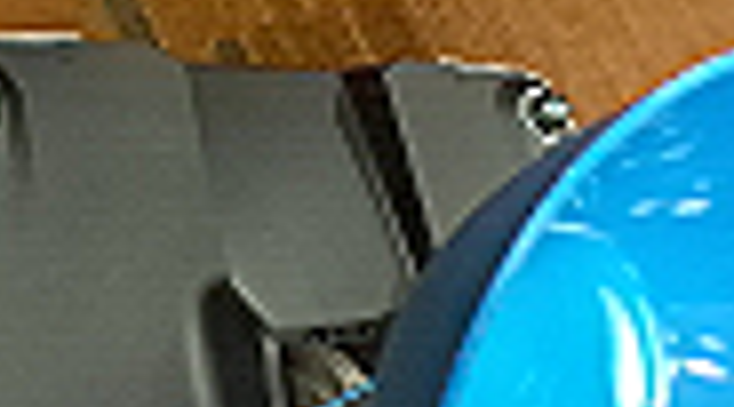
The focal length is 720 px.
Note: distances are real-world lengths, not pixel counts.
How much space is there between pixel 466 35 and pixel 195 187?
781mm

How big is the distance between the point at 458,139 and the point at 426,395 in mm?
548

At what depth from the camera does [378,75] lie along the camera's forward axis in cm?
67.7

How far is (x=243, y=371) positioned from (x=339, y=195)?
204mm

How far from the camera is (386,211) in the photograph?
0.644 m

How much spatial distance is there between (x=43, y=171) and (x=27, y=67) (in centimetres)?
7.6

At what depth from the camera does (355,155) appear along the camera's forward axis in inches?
25.56

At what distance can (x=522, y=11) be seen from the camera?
1.278 meters

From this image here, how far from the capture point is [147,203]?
48.1 centimetres

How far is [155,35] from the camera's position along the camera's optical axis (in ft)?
2.831

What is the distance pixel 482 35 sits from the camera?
3.967 feet

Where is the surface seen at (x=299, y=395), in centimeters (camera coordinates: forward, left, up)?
(46.3, 4.4, -12.3)

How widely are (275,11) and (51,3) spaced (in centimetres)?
30.5

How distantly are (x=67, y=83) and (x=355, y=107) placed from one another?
268mm

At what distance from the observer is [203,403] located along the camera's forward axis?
1.460ft

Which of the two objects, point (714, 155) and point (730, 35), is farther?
point (730, 35)

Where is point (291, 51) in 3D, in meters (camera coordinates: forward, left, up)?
(0.983, 0.105, 0.207)

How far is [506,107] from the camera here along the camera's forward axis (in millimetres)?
740

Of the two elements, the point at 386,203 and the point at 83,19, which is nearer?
the point at 386,203

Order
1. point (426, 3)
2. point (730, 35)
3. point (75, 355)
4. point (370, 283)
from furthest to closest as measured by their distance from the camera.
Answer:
1. point (730, 35)
2. point (426, 3)
3. point (370, 283)
4. point (75, 355)

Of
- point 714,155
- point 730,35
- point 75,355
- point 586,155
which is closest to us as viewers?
point 586,155

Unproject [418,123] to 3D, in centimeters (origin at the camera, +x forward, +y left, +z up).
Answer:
(67.3, -4.5, 7.2)
